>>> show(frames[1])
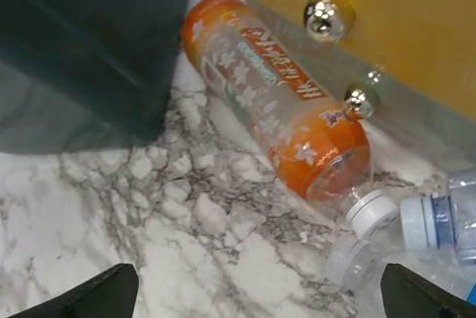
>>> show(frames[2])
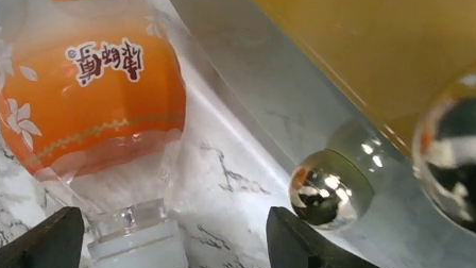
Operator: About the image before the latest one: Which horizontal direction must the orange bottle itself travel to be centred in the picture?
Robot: left
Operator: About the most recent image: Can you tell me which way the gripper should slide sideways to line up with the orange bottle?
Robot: left
